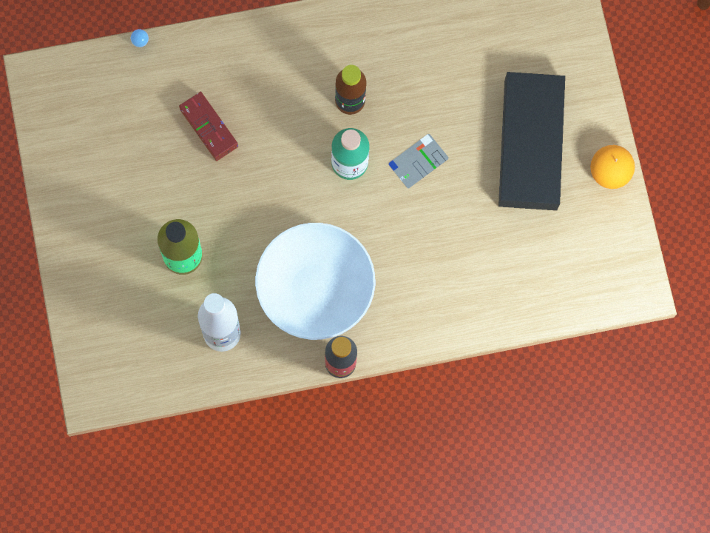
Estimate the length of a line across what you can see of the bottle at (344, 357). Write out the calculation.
Real size ≈ 4.8 cm
Edges: (325, 357), (356, 357)
Size in the image = 356 - 325 = 31 px
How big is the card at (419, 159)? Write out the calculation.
Real size ≈ 8.5 cm
Edges: (398, 176), (439, 145)
Size in the image = √((439 - 398)² + (176 - 145)²) = 51 px
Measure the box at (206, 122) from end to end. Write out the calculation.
Real size ≈ 11.1 cm
Edges: (189, 99), (228, 153)
Size in the image = √((228 - 189)² + (153 - 99)²) = 67 px
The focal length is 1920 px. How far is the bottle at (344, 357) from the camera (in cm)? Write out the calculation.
Distance = focal length × real size / size in the image = 1920 × 4.8 / 31 = 297.3 cm
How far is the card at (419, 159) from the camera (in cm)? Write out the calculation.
Distance = focal length × real size / size in the image = 1920 × 8.5 / 51 = 320.0 cm
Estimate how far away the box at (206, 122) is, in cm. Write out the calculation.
Distance = focal length × real size / size in the image = 1920 × 11.1 / 67 = 318.1 cm
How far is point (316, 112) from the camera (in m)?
3.161
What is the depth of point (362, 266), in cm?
307.1
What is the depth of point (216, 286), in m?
3.092
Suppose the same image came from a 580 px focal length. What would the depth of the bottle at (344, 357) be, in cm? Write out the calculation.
Distance = focal length × real size / size in the image = 580 × 4.8 / 31 = 89.8 cm
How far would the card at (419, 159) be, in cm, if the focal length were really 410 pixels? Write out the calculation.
Distance = focal length × real size / size in the image = 410 × 8.5 / 51 = 68.3 cm
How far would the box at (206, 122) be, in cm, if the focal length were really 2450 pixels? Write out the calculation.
Distance = focal length × real size / size in the image = 2450 × 11.1 / 67 = 405.9 cm
